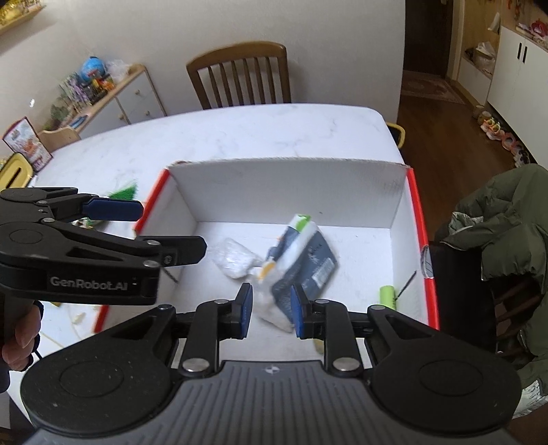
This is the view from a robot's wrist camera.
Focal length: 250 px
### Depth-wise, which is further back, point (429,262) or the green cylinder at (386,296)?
That's the green cylinder at (386,296).

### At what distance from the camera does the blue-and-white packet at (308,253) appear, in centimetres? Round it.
Roughly 26 centimetres from the viewpoint.

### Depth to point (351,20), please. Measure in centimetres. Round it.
About 78 centimetres.

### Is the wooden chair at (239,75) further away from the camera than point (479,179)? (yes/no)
no

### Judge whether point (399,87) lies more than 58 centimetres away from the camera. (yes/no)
yes

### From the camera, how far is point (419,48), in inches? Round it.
72 inches or so.

